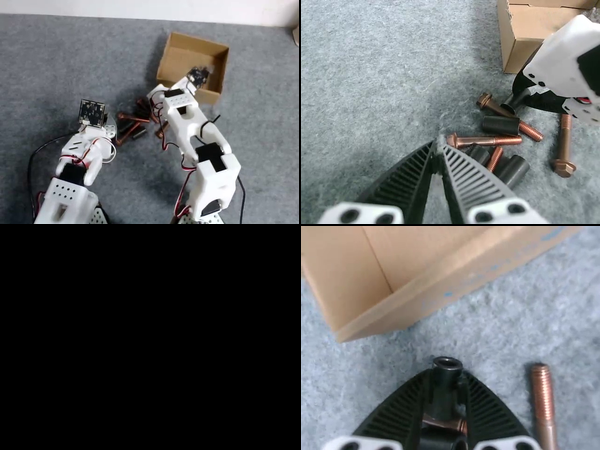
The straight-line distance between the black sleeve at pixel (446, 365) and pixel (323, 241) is 93 millimetres.
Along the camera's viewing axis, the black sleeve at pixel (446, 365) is 118 millimetres out.
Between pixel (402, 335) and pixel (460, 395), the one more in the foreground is pixel (460, 395).
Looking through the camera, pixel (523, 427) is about 85 millimetres away.
